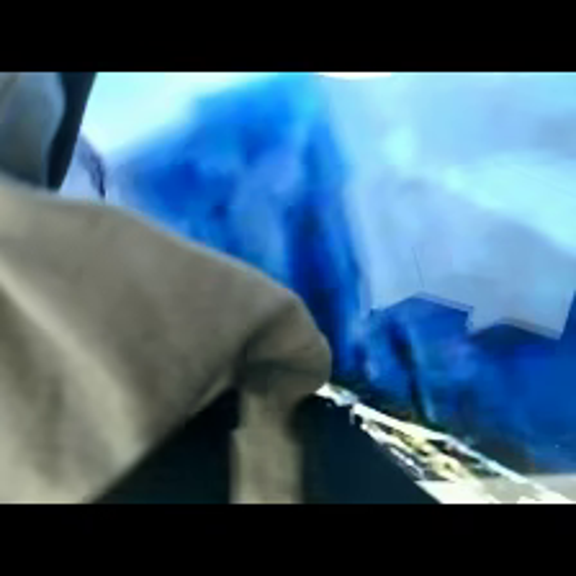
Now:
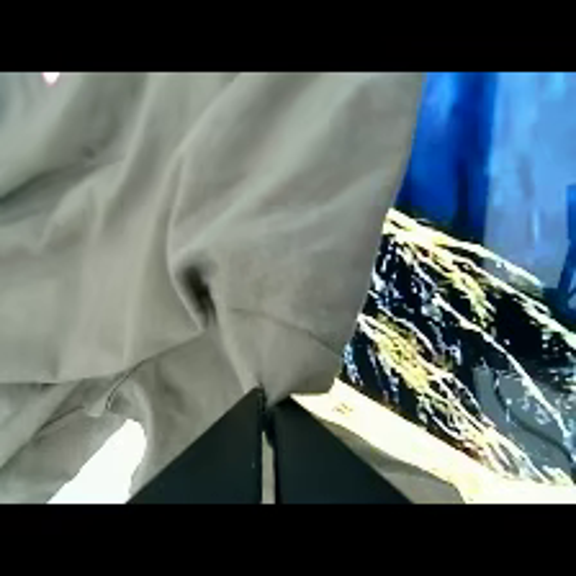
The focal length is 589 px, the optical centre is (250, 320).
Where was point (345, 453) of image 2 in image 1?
on the gripper
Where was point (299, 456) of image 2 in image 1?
on the gripper
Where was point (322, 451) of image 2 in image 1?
on the gripper
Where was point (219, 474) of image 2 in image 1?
on the gripper
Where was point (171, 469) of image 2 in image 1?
on the gripper
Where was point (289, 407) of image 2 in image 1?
on the gripper
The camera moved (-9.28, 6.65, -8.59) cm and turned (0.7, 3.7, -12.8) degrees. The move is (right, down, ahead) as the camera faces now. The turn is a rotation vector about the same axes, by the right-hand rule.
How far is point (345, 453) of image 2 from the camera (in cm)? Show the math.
In image 1: it moves with the camera, so can't triangulate
Depth by eye ≈ 14.3 cm
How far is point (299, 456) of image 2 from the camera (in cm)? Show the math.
In image 1: it moves with the camera, so can't triangulate
Depth by eye ≈ 14.4 cm
